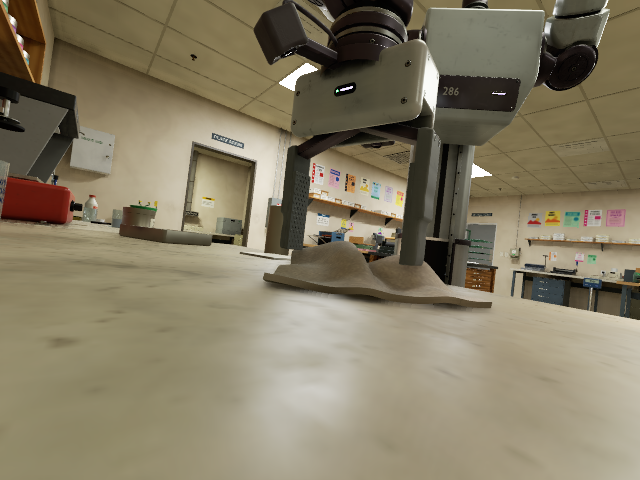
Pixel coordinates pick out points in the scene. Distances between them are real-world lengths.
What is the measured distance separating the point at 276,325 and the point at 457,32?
82.3 centimetres

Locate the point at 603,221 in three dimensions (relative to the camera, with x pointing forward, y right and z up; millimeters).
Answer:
(6166, 6053, 395)

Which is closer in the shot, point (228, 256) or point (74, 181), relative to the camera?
point (228, 256)

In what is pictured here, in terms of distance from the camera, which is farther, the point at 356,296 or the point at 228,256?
the point at 228,256

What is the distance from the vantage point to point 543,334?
13.7cm

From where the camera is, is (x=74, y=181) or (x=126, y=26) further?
(x=74, y=181)

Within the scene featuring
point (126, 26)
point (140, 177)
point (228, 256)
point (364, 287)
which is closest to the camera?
point (364, 287)

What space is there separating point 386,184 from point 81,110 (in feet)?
17.923

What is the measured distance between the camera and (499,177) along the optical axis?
20.300ft

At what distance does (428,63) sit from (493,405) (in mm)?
207

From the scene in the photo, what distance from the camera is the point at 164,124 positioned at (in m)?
3.822

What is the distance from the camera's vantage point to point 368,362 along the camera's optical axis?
7.7cm

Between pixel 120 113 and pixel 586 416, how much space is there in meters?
4.547

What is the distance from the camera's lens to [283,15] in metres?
0.173

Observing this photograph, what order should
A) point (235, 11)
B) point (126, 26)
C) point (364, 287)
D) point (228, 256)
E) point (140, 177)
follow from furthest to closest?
point (140, 177) → point (126, 26) → point (235, 11) → point (228, 256) → point (364, 287)

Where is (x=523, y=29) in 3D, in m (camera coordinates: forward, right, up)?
(0.645, 0.455, 0.470)

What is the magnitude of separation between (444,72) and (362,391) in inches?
30.75

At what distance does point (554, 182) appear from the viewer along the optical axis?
6083 millimetres

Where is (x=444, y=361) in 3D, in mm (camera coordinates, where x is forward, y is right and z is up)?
(85, 37, -36)

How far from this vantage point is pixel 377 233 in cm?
660.8

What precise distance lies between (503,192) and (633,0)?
19.756 feet

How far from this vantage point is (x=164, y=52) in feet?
10.393

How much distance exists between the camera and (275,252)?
1.933ft
